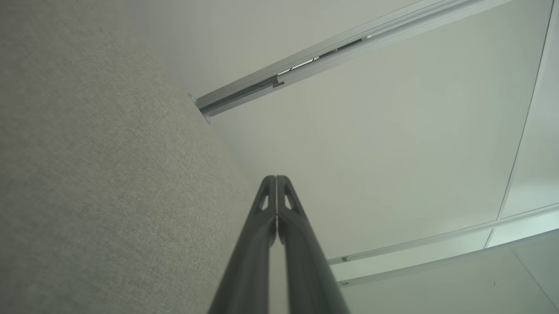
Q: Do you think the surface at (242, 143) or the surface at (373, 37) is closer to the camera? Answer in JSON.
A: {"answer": "surface at (373, 37)"}
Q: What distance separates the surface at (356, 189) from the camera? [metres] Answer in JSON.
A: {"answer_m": 0.816}
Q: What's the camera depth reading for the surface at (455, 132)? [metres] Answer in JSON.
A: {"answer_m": 0.668}
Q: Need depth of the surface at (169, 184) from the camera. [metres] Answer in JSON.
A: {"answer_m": 0.225}
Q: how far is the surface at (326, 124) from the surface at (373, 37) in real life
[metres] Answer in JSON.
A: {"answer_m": 0.260}
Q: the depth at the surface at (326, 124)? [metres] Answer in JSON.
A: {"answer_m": 0.669}
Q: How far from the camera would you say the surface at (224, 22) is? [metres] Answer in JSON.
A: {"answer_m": 0.503}
